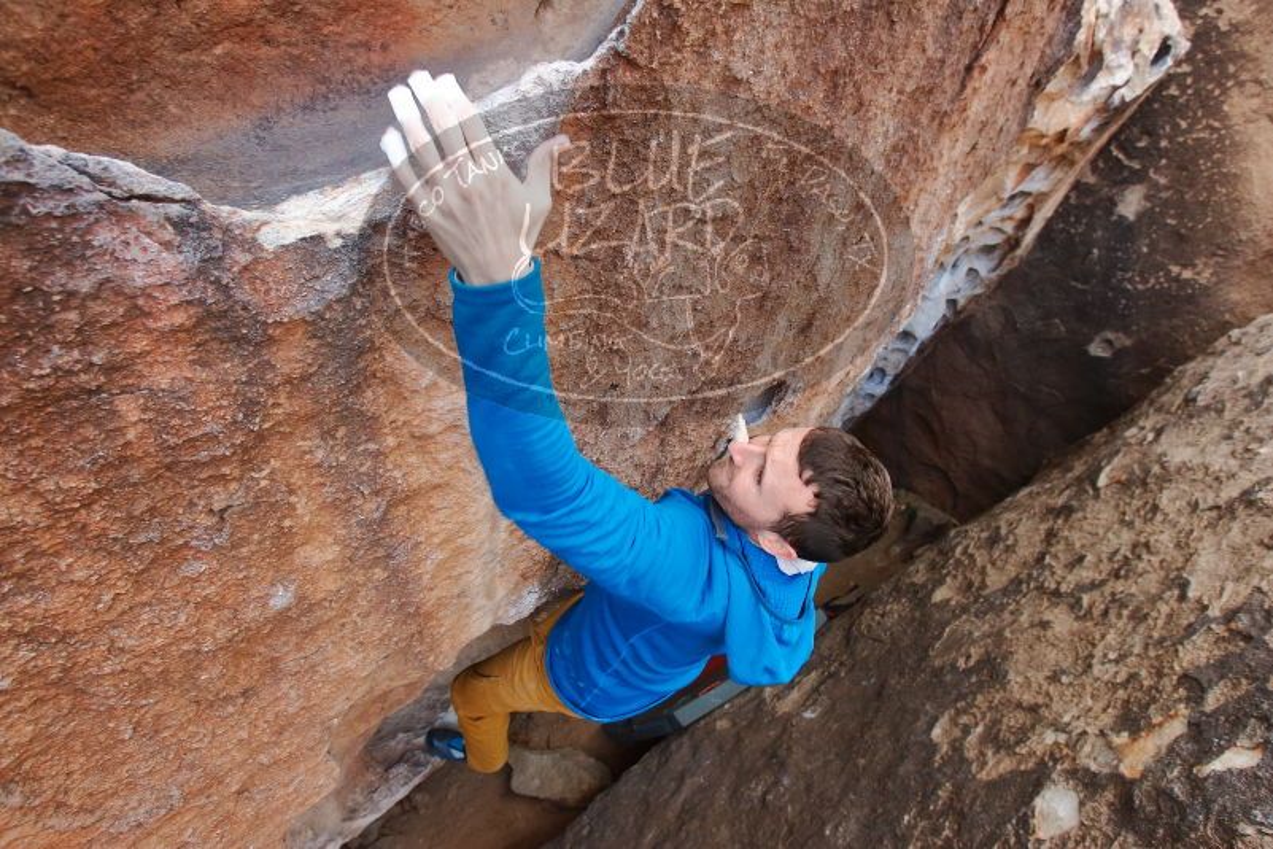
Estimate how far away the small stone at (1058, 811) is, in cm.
143.2
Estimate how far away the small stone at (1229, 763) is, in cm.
133.1
